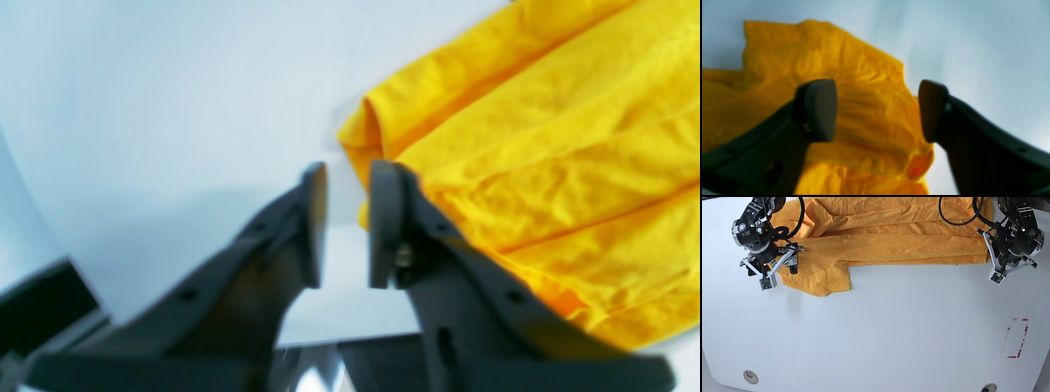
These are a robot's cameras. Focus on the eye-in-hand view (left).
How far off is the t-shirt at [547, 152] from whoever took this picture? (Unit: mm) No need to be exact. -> Depth: 163 millimeters.
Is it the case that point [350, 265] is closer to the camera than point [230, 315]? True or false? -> false
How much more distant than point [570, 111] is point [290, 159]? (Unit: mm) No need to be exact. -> 60 millimeters more distance.
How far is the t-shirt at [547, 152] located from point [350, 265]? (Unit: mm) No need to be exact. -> About 149 millimeters, straight-line.
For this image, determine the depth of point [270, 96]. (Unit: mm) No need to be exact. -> 201 millimeters from the camera.
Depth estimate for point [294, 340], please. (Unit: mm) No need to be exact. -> I'd estimate 284 millimeters.
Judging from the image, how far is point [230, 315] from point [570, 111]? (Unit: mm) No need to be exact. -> 179 millimeters
